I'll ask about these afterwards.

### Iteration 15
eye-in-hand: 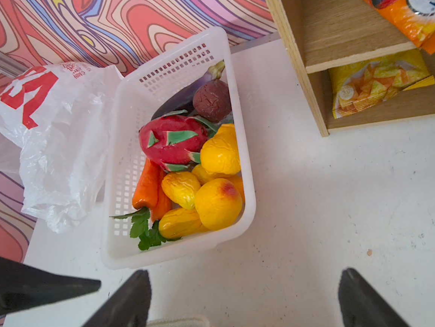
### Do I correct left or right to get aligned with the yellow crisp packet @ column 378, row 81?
Right

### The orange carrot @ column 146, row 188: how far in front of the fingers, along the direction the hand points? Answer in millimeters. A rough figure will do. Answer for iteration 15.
Approx. 302 mm


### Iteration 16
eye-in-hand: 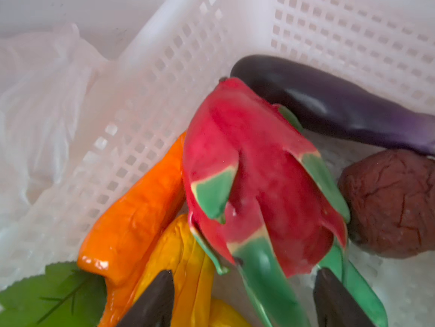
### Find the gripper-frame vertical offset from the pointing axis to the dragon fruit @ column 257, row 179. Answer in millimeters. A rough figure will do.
9 mm up

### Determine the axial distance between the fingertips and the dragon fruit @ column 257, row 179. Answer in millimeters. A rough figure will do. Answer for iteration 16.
Approx. 49 mm

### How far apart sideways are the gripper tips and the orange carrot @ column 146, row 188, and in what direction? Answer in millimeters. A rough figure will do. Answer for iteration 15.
169 mm to the left

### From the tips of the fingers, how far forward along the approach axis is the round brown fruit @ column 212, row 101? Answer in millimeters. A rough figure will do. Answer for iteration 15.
Approx. 378 mm

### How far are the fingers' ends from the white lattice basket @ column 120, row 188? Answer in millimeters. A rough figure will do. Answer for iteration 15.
Approx. 419 mm

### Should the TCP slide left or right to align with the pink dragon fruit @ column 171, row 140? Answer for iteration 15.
Left

